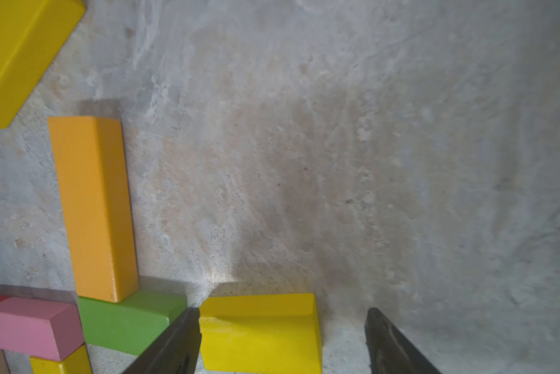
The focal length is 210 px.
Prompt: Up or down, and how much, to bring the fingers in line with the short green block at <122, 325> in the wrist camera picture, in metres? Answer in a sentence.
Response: Seen from the wrist camera, the short green block at <122, 325> sits off the gripper axis vertically, at 0.025m down.

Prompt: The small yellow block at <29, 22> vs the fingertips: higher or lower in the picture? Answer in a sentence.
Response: In the picture, the small yellow block at <29, 22> appears higher than the fingertips.

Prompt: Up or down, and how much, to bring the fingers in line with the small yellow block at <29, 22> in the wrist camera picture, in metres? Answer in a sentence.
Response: Seen from the wrist camera, the small yellow block at <29, 22> sits off the gripper axis vertically, at 0.110m up.

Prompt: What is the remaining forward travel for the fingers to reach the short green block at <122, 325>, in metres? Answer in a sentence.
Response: Measured along the approach axis, the fingertips are short of the short green block at <122, 325> by 0.012m.

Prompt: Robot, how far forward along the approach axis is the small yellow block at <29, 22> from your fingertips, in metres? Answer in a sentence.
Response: The remaining forward travel before the fingers are even with the small yellow block at <29, 22> is 0.058m.

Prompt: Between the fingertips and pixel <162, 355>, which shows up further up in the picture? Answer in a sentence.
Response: In the picture, the fingertips appear further up.

